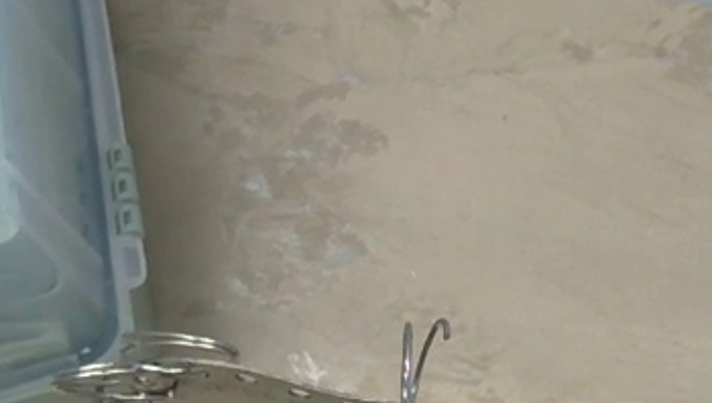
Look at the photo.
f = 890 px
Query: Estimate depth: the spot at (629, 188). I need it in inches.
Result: 21.4 in
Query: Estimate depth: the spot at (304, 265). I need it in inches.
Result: 21.3 in
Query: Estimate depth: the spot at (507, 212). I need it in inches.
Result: 21.4 in
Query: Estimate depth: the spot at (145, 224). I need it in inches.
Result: 22.5 in
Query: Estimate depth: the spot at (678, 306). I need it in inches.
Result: 19.6 in
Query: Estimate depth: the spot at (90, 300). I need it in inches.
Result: 15.3 in
